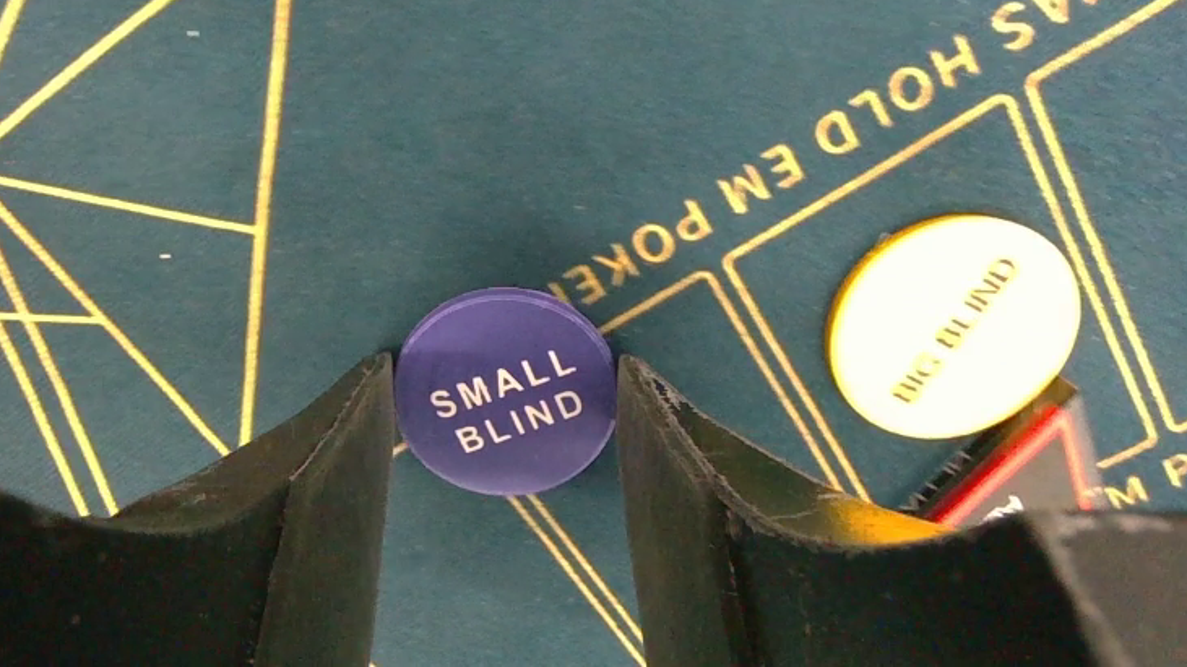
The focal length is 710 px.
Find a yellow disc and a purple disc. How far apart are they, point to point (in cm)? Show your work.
Yellow disc: at (952, 335), depth ≈ 14.1 cm
Purple disc: at (507, 365), depth ≈ 14.1 cm
Difference in the image plane ≈ 9.0 cm
Depth difference = 14.1 - 14.1 = 0.0 cm
Straight-line distance = √(difference in the image plane² + depth difference²) = √(9.0² + 0.0²) = 9.0 cm
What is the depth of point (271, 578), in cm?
6.6
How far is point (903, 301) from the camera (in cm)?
14.0
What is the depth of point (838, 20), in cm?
12.5
